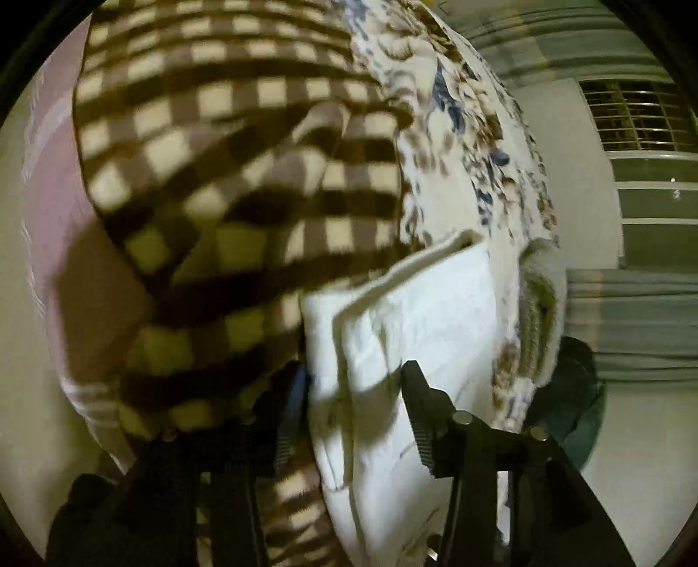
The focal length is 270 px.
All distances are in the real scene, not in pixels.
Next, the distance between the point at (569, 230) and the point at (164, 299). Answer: 188.8 centimetres.
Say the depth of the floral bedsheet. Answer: 24.5 centimetres.
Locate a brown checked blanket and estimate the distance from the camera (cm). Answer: (227, 144), 9.3 centimetres
